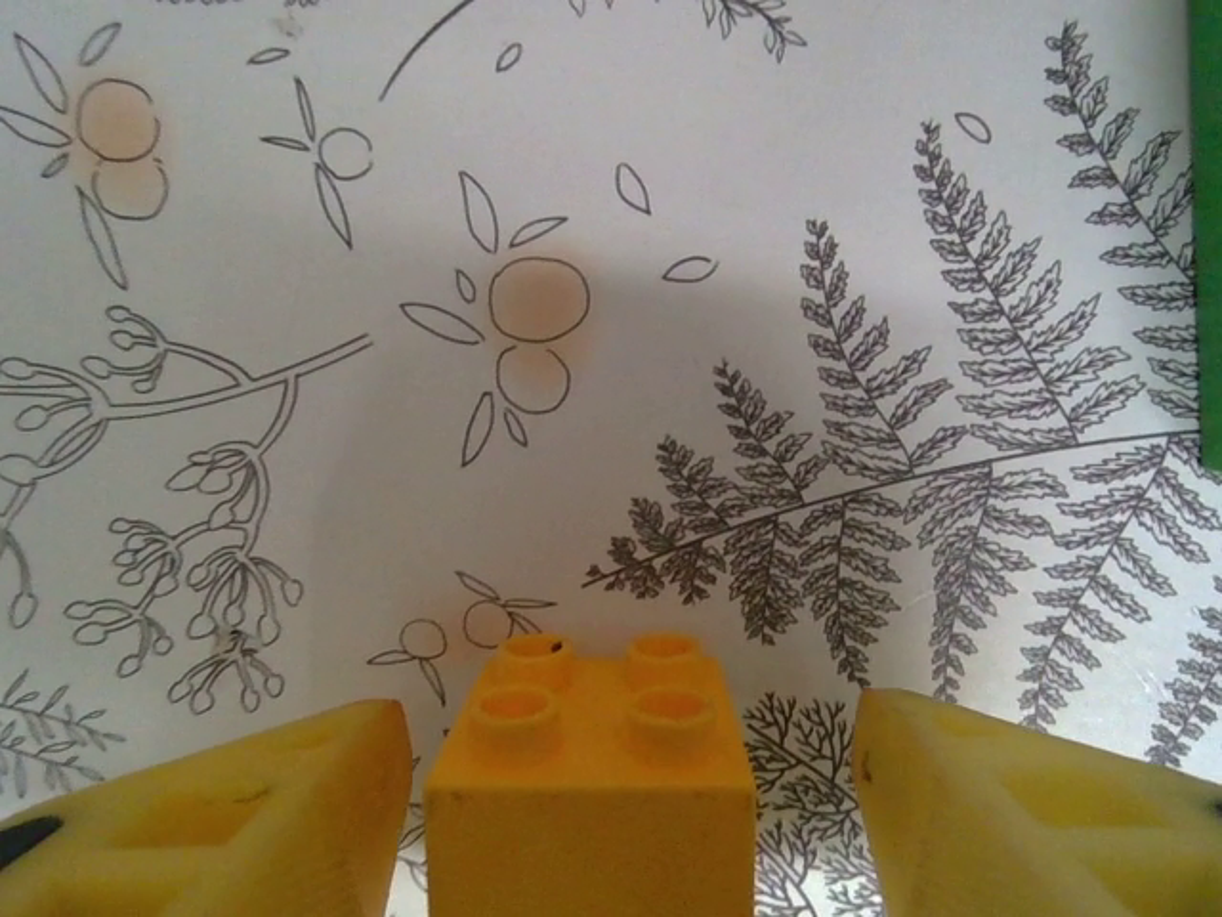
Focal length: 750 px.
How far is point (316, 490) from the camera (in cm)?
9.9
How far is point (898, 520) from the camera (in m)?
0.097
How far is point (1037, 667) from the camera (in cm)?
9.9
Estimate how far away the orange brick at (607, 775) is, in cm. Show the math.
Physical size ~ 3.1 cm
Endpoints: (432, 775), (751, 775)
Size in the image = 751 - 432 = 319 px
Depth = focal length * physical size / size in the image = 750 * 3.1 / 319 = 7.3 cm
